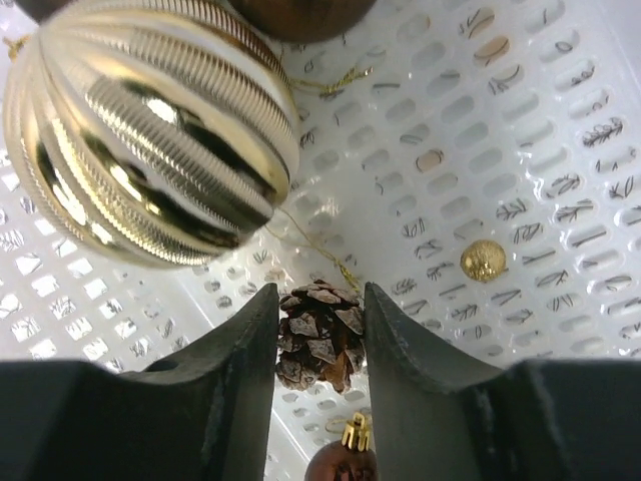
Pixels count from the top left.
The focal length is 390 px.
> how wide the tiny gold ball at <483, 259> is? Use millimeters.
15mm
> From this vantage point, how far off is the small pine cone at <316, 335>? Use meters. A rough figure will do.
0.13m
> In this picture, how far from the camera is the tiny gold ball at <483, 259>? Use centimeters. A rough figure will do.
14cm
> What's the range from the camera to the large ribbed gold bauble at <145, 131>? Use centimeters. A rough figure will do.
8cm
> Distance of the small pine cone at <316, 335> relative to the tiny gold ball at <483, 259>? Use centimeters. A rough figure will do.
6cm
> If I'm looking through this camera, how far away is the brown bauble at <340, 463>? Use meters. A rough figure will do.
0.17m
